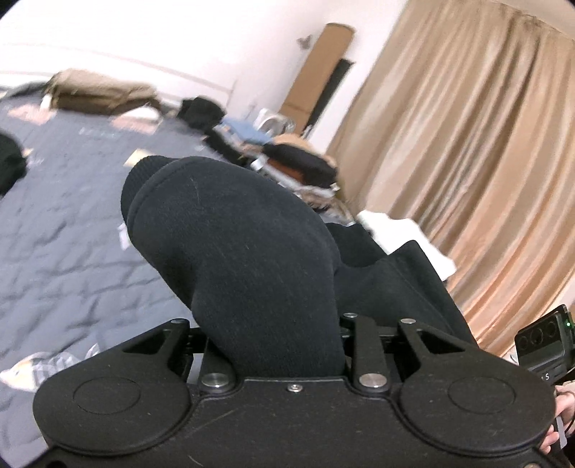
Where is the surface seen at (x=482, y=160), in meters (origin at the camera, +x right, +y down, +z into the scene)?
(1.062, -0.430, 1.191)

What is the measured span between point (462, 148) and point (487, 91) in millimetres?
439

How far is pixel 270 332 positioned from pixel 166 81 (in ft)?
5.769

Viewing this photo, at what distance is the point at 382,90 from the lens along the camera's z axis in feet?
5.105

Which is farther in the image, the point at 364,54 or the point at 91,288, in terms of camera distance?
the point at 364,54

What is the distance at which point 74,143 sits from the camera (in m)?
0.594

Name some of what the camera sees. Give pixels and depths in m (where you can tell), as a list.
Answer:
- brown garment [96,94]: 0.851 m
- tan curtain [467,143]: 1.263 m
- thick black garment [234,252]: 0.075 m
- grey quilted bed [54,252]

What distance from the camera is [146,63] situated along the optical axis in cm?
114.2

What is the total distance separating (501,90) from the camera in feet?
3.422

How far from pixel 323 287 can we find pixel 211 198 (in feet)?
0.150

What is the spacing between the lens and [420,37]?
135.3 centimetres

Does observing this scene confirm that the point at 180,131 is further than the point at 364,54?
No

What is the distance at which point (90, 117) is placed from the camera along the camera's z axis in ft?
2.742

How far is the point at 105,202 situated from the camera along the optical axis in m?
0.462

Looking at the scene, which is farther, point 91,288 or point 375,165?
point 375,165

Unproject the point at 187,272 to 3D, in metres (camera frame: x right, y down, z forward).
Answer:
(-0.034, 0.011, 0.080)

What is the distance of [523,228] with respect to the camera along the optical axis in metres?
1.058

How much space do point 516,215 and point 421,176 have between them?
0.631 metres
